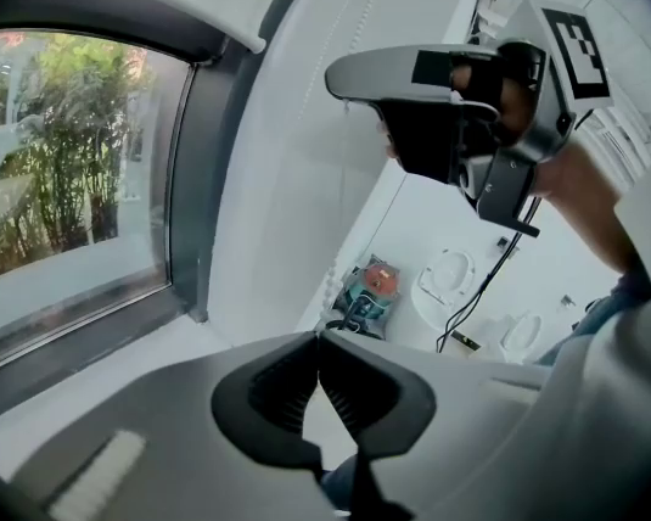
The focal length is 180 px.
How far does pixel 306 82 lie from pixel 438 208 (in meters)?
1.33

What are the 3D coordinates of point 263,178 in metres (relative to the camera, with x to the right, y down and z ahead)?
(-0.090, -0.119, 0.242)

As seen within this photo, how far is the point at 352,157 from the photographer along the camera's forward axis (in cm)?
18.7

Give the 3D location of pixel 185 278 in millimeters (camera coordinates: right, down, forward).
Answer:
(-338, 49, 381)

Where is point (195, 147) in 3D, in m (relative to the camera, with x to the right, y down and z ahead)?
(-0.219, -0.186, 0.234)

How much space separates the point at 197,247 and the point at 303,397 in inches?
13.55

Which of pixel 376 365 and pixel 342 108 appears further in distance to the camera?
pixel 342 108

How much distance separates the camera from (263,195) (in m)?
0.25

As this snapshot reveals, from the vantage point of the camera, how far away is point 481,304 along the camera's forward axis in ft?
4.36

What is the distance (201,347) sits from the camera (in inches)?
16.04

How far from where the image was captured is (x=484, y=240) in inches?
44.30

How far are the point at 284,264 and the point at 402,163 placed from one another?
8.36 inches

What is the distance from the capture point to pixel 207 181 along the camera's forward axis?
250 millimetres

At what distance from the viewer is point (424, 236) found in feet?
4.24

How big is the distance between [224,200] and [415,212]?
4.308 feet

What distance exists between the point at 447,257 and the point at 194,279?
1513 mm

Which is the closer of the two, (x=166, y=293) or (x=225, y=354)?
(x=225, y=354)

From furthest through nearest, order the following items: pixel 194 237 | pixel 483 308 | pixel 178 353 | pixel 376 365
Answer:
pixel 483 308, pixel 178 353, pixel 194 237, pixel 376 365

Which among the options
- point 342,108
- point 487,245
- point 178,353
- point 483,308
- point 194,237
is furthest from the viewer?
point 483,308

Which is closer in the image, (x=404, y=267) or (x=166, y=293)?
(x=166, y=293)

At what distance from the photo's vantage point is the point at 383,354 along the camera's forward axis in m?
0.08

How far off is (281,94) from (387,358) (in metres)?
0.30

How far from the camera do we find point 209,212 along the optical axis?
283 mm
